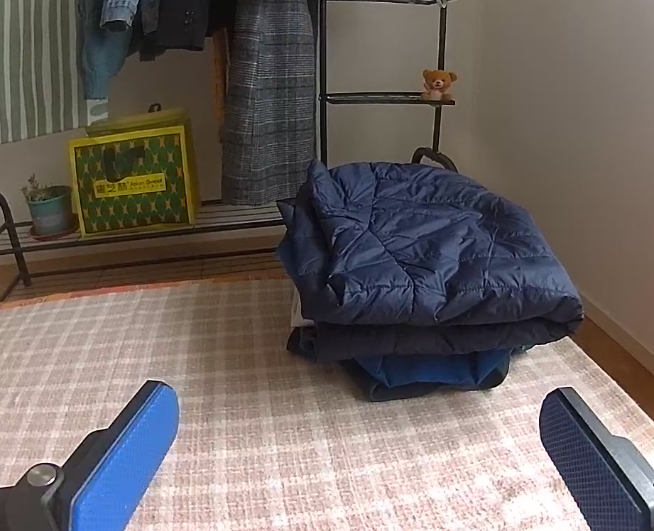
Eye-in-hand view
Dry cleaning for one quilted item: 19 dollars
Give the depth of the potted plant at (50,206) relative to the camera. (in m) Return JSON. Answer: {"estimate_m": 1.060}
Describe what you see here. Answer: A folded navy quilted item sits on a pale checked cloth between two blue-padded gripper fingers, with a metal rack holding hanging clothes, a plant and a yellow and green box behind it.
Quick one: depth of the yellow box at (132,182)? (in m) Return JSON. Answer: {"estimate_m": 1.044}
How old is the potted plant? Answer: I can't tell the plant's age from the photo.
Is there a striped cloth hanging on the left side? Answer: Yes, a green and white one.
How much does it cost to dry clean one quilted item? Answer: 19 dollars
